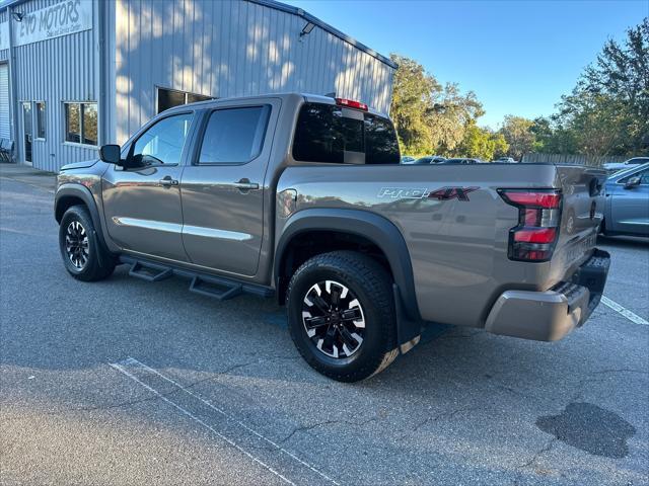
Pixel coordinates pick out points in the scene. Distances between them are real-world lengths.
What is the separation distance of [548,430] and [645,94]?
118 ft

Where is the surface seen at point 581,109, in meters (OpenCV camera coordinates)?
(19.89, -10.32, 38.06)

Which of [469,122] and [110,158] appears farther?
[469,122]

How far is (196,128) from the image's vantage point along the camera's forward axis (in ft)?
14.2

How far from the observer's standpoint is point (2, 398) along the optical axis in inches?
118

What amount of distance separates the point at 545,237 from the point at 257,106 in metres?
2.42

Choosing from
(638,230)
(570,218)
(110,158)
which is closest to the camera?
(570,218)

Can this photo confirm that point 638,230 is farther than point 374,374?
Yes

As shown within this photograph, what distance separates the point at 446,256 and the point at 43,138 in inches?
736

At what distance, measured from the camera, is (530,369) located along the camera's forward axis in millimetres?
3756

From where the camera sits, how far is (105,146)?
4.82 m

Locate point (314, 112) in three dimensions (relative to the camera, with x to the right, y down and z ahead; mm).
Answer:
(-77, -1039, 3922)

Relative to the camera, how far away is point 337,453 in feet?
8.56

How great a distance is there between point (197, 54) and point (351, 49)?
759 centimetres

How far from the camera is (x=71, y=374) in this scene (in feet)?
11.0

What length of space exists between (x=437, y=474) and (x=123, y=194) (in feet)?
12.8

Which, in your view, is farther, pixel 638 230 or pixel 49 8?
pixel 49 8

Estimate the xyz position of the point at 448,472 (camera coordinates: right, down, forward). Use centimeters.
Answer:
(63, 117, 250)

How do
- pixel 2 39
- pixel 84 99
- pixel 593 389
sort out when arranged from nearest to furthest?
pixel 593 389 → pixel 84 99 → pixel 2 39

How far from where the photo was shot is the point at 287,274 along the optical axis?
3803mm

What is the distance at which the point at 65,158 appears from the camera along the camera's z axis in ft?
53.3

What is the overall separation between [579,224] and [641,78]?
36.0 meters

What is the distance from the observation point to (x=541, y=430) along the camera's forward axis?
2.92 meters
